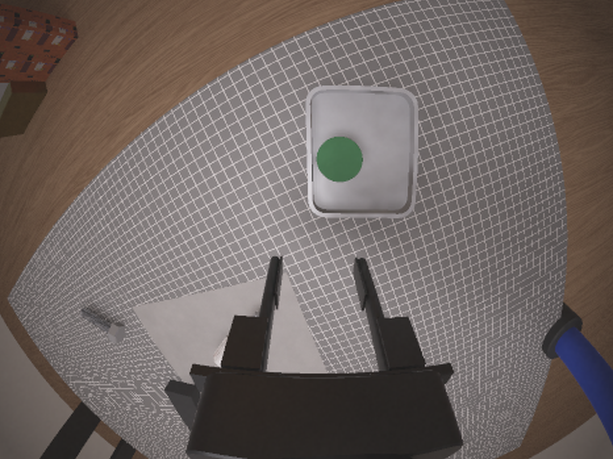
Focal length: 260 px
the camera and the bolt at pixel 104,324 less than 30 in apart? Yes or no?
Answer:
Yes.
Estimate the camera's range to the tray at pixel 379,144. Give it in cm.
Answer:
23 cm.
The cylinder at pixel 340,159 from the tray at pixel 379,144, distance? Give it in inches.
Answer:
2 in.
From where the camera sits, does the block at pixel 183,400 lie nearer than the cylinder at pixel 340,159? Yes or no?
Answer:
No.
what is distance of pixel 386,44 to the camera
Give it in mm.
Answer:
200 mm.
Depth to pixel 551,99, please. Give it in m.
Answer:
0.68 m.
